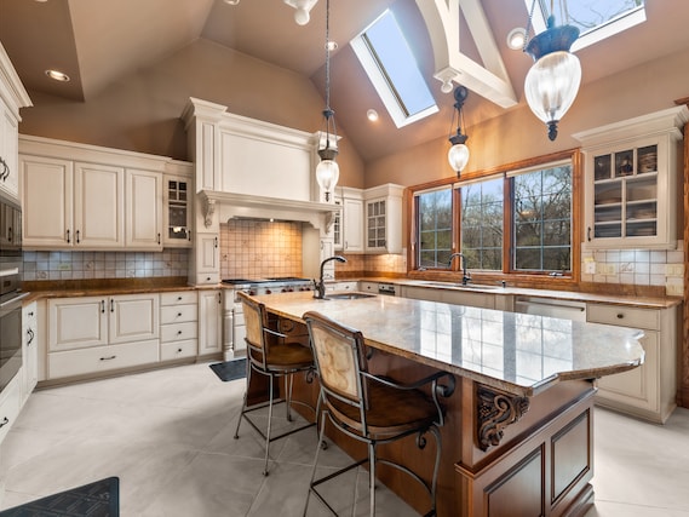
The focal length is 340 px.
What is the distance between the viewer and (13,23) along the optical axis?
232 centimetres

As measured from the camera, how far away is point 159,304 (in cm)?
355

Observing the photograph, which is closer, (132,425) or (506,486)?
(506,486)

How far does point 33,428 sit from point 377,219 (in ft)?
15.3

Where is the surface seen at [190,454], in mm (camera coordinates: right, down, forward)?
(-950, 1208, 2055)

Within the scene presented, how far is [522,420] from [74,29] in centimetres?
364

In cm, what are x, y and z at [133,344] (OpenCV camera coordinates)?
(-217, 88, 341)

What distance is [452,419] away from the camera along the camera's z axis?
4.66 ft

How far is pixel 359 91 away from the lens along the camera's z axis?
5263 millimetres

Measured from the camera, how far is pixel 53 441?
7.10 feet

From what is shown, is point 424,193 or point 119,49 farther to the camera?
point 424,193

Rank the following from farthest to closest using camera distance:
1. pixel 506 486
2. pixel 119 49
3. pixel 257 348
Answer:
pixel 119 49 → pixel 257 348 → pixel 506 486

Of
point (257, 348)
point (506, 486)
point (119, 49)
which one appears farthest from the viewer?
point (119, 49)

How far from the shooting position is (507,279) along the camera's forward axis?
13.7ft

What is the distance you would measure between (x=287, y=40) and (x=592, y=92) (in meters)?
3.66

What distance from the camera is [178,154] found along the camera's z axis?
4.25m

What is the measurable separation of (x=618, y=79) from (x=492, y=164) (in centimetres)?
134

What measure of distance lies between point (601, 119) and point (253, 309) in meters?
3.72

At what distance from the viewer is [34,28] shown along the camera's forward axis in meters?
2.38

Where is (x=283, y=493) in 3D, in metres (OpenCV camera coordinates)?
(-0.31, 1.21, 1.74)

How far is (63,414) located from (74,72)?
298cm

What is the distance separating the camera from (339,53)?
498cm

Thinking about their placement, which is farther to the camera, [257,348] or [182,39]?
[182,39]
